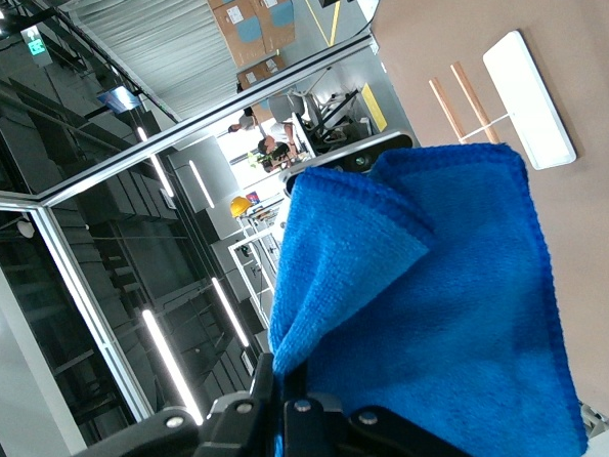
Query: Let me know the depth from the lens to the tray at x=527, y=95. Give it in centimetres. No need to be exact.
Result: Depth: 66 centimetres.
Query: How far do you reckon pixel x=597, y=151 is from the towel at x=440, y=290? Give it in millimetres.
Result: Close to 586 millimetres.
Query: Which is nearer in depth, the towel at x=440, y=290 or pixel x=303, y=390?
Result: Pixel x=303, y=390 sits closer.
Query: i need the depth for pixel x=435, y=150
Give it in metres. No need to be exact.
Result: That's 0.18 metres.
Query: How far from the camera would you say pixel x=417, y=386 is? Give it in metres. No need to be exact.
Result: Approximately 0.16 metres.
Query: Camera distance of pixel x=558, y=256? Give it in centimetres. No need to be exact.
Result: I'd say 79 centimetres.
